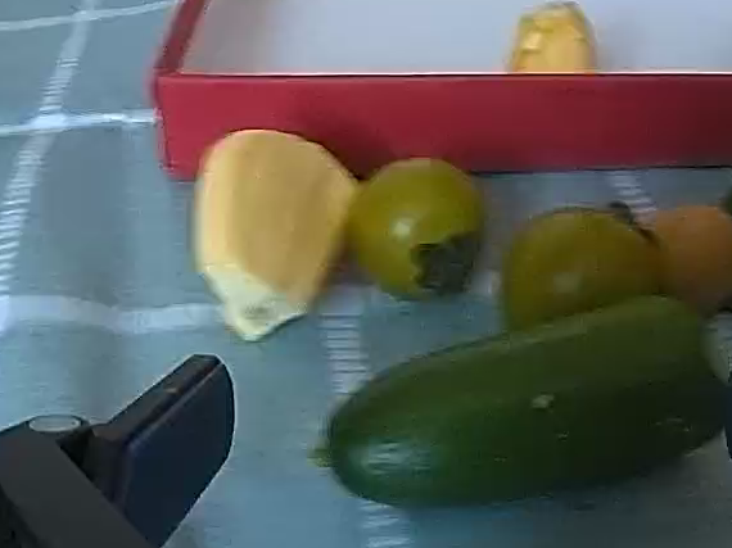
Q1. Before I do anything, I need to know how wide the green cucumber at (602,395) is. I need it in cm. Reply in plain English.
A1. Looks like 3.1 cm.

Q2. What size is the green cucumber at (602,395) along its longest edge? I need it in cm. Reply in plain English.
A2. It's about 7.4 cm long.

